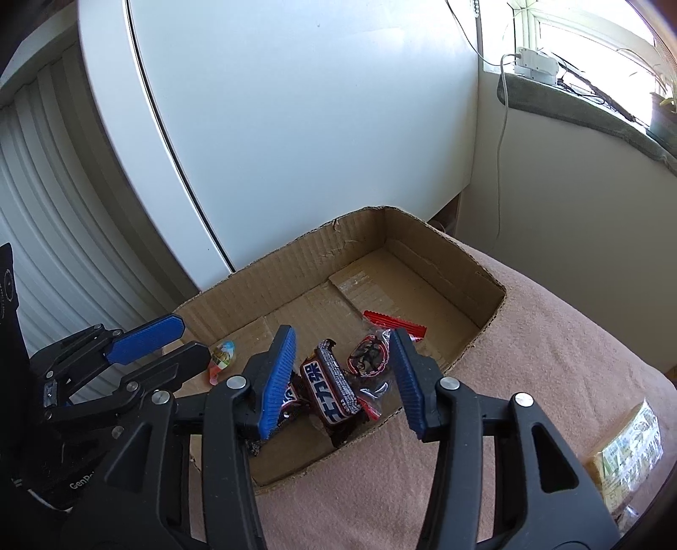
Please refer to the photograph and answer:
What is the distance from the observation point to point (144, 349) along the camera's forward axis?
0.123m

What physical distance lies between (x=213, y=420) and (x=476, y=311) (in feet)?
0.730

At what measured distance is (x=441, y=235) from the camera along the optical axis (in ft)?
0.723

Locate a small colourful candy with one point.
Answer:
[222, 356]

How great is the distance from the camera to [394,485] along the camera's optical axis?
139 mm

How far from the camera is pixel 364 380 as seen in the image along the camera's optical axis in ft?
0.607

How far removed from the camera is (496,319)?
0.222 m

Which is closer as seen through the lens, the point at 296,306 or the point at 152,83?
the point at 152,83

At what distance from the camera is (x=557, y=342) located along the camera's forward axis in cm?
18.4

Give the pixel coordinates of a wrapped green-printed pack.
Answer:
(626, 449)

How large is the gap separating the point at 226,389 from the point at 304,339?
0.554ft

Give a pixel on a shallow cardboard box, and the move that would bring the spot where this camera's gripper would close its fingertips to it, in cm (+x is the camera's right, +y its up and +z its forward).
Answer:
(296, 262), offset (-4.3, 4.1, 12.5)

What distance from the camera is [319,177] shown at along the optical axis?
281mm

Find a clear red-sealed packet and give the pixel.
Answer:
[370,356]

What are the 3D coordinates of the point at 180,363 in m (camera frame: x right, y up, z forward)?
(-0.081, -0.049, 0.109)

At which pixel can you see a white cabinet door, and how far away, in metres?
(296, 127), 0.229 metres

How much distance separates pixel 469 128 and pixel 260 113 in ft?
1.641

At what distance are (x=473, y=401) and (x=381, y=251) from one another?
0.244 metres

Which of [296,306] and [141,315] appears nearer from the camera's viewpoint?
[296,306]

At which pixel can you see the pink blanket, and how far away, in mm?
(550, 360), 176 mm

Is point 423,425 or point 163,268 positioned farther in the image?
point 163,268

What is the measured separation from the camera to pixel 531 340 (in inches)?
7.68

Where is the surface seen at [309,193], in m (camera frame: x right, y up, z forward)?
(-0.033, 0.083, 0.284)
